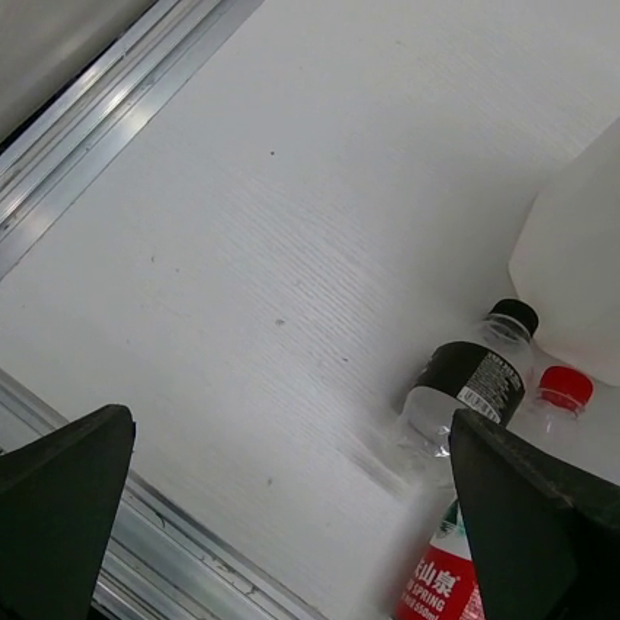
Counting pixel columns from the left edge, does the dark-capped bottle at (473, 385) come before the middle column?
no
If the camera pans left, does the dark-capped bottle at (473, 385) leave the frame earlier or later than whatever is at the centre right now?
earlier
